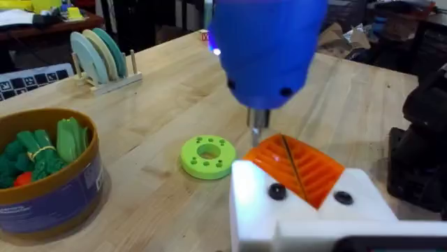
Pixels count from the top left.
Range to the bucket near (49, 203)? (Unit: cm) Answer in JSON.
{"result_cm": 25.0}
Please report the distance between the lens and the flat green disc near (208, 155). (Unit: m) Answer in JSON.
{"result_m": 0.417}
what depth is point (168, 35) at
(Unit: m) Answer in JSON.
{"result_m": 2.233}
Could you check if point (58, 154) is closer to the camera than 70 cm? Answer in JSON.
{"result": true}
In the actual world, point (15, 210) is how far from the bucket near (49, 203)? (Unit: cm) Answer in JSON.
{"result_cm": 2.7}
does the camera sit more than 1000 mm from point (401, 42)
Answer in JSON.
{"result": true}
